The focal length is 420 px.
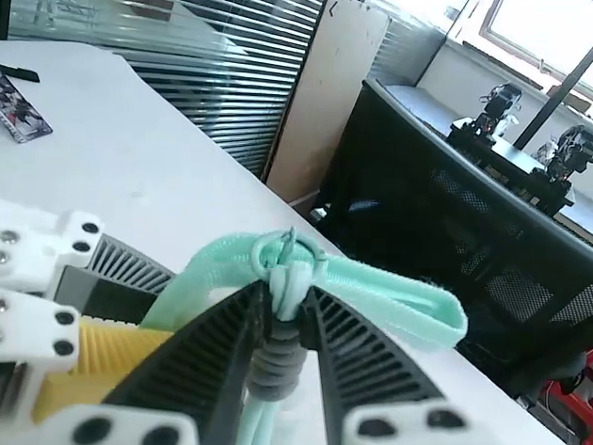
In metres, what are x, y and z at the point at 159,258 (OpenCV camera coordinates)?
(-0.144, 0.038, 0.451)

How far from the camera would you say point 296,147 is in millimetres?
1457

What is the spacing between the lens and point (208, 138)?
699mm

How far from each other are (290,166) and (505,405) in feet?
3.659

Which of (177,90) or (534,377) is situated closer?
(534,377)

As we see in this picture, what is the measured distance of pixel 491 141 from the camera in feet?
4.159

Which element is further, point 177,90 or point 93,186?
point 177,90

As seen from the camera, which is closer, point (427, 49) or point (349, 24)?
point (349, 24)

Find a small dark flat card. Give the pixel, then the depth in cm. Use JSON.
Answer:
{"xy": [15, 90], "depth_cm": 51.7}

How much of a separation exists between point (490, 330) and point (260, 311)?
0.649 metres

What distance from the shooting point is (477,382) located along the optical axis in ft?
1.698

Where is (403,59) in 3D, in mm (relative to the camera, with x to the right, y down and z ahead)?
(463, -705, 1836)

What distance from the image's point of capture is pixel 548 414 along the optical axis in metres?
1.771

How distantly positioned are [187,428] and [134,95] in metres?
0.716

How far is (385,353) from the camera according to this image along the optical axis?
0.317ft

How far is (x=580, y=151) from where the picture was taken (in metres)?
1.105

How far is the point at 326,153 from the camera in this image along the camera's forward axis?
1.709 metres

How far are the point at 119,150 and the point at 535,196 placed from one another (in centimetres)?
113.0
